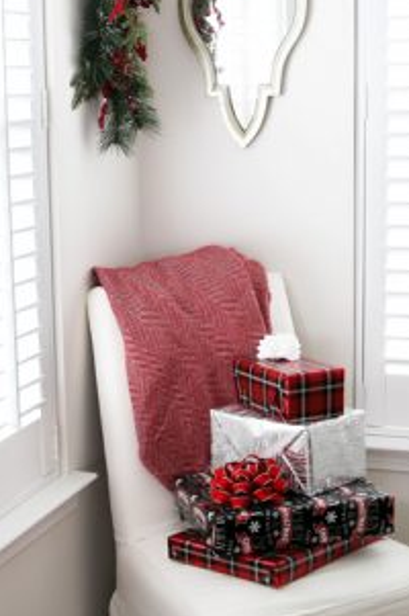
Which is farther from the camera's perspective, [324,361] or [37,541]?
[324,361]

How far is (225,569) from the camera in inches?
92.2

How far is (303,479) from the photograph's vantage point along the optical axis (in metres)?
2.39

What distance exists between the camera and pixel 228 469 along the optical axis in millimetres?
2364

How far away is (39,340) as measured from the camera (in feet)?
7.96

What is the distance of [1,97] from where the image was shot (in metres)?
2.21

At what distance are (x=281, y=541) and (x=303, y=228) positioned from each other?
0.84 m

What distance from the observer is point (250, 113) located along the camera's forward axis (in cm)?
283

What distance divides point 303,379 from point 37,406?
55cm

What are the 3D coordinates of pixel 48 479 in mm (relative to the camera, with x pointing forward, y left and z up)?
(2508, 332, -364)

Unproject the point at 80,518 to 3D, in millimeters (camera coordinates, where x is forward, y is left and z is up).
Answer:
(2663, 279, -473)

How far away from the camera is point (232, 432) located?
8.19ft

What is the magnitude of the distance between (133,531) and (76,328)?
45 cm

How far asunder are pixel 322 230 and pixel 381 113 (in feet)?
1.01

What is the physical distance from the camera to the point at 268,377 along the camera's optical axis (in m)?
2.47

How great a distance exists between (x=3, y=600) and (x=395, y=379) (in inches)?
42.1

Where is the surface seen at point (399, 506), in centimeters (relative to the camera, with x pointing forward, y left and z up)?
(287, -47, -48)

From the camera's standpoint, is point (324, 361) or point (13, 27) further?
point (324, 361)

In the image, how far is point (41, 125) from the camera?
7.85 ft

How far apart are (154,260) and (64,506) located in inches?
26.3

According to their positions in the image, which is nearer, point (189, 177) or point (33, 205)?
point (33, 205)
